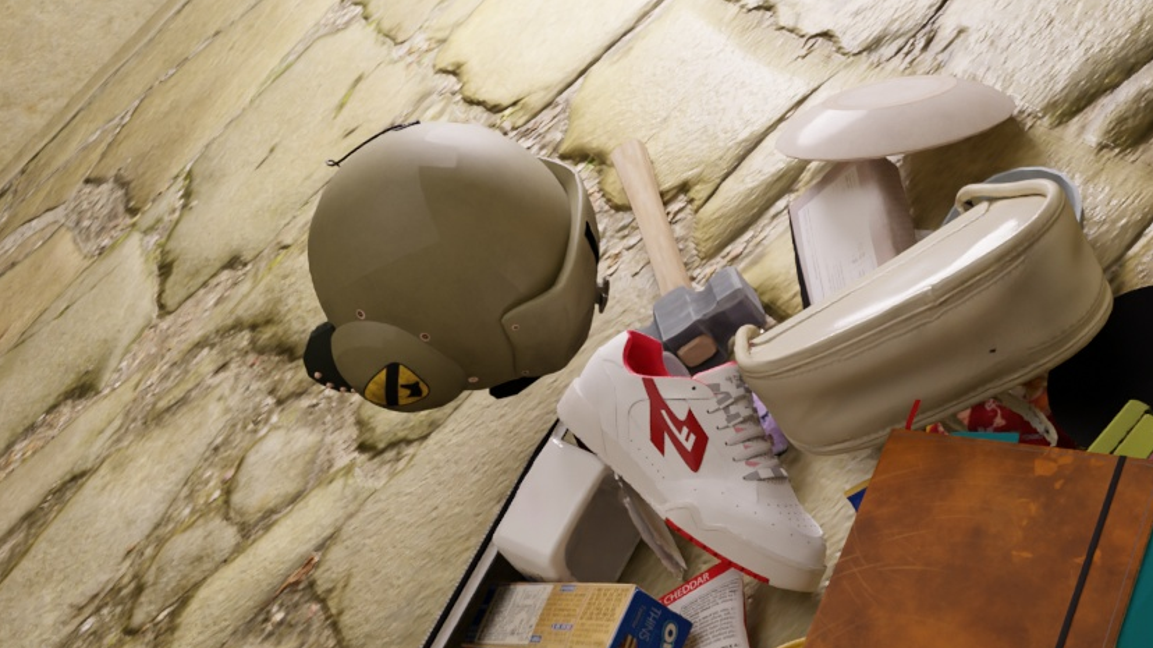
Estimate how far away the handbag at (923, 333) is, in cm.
81.7
